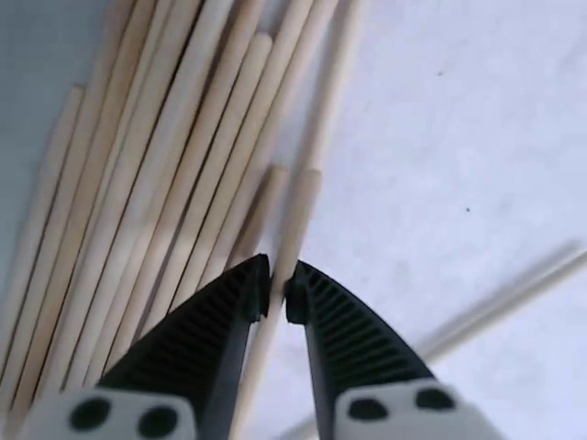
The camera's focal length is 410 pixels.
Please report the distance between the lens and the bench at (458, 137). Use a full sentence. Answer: From the look of it, the bench at (458, 137) is 11.4 cm from the camera.
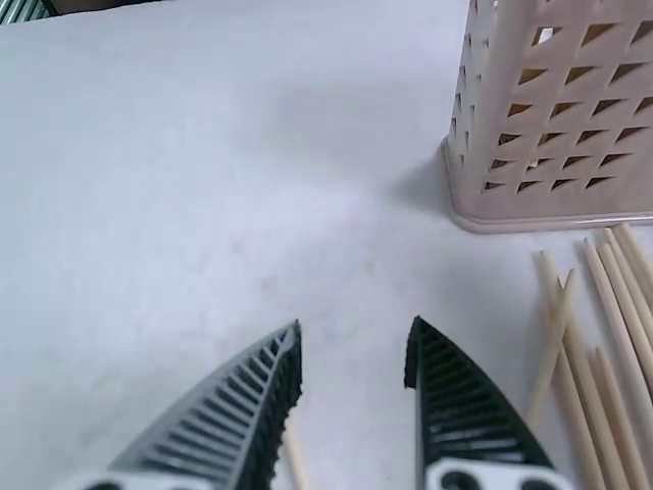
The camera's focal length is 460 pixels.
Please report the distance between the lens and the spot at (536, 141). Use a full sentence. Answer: From the look of it, the spot at (536, 141) is 20.0 cm from the camera.
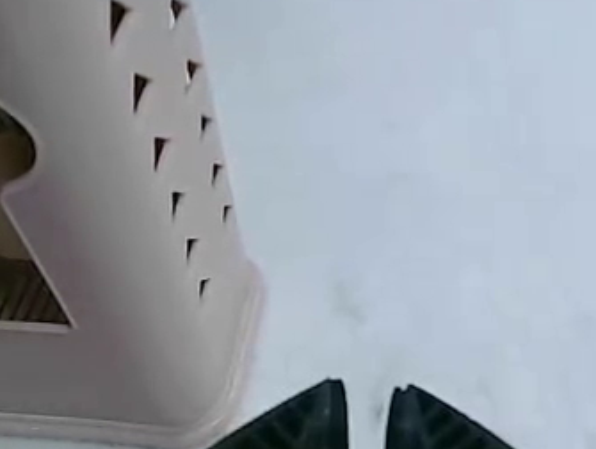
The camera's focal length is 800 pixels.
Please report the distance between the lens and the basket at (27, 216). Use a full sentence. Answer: From the look of it, the basket at (27, 216) is 16.4 cm from the camera.
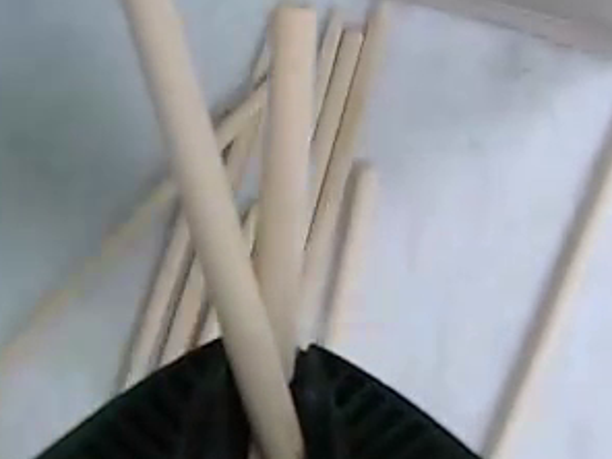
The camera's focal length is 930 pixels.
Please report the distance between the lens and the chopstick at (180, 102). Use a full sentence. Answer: From the look of it, the chopstick at (180, 102) is 11.9 cm from the camera.
